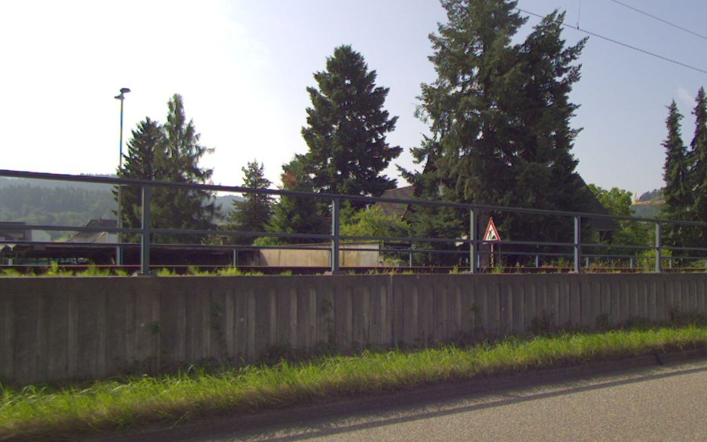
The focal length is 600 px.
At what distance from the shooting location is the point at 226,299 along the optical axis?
6.73 m

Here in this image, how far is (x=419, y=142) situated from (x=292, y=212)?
1420 centimetres

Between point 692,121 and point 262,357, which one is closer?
point 262,357

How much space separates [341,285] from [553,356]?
110 inches

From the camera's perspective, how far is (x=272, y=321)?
7.08 metres

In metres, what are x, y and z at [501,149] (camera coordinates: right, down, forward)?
(8.88, -4.14, 36.03)

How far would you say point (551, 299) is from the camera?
9627 millimetres

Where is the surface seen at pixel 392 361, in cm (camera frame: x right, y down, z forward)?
(41, 142, 622)

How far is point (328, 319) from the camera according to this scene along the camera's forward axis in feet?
24.4

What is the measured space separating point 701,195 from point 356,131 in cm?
3353

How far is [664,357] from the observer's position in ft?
28.0

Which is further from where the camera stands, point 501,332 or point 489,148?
point 489,148

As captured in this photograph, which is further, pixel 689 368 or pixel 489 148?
pixel 489 148

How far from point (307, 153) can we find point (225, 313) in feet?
201

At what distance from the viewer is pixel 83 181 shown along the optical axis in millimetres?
6190

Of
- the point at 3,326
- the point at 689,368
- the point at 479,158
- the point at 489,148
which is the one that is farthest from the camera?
the point at 489,148

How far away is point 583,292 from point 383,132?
208ft

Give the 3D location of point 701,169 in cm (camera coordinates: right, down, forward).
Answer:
(2828, -401, 4845)

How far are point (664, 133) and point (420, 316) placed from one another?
164 ft

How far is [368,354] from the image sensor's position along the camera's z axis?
6857 mm

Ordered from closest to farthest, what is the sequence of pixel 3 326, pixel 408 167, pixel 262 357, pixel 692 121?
pixel 3 326 < pixel 262 357 < pixel 408 167 < pixel 692 121

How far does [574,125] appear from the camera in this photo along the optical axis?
34348 mm

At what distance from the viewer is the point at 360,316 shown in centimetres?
767
